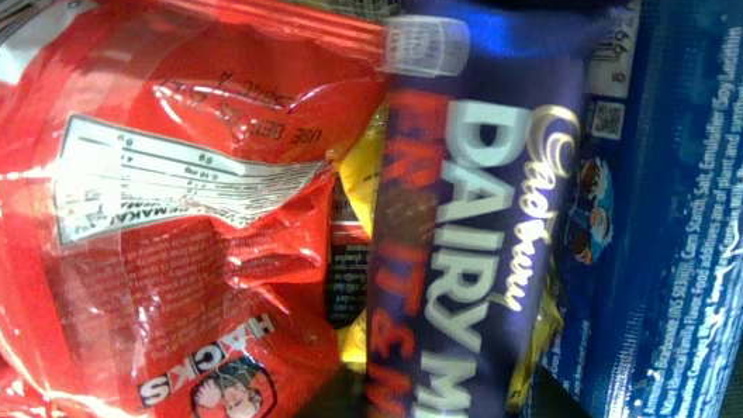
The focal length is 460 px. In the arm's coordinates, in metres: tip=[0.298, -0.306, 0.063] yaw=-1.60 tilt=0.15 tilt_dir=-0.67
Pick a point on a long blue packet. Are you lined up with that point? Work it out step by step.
Long blue packet: at (493, 44)
Spot straight below the gripper: (433, 385)
Error right in the picture ≈ 0.007 m
Error up in the picture ≈ 0.066 m
Picture right, in the arm's axes = (cos(yaw), sin(yaw)) = (cos(-1.60), sin(-1.60)) = (-0.029, -1.000)
Picture up, in the arm's axes = (-sin(yaw), cos(yaw)) = (1.000, -0.029)
Move = error right × picture right + error up × picture up = 0.007 × (-0.029, -1.000) + 0.066 × (1.000, -0.029) = (0.066, -0.009) m
New position = tip + move = (0.298, -0.306) + (0.066, -0.009) = (0.364, -0.315) m
Distance to move = √(0.066² + (-0.009)²) = 0.067 m
Lined up (within 0.02 m)? 0.067 ≥ 0.02, so no
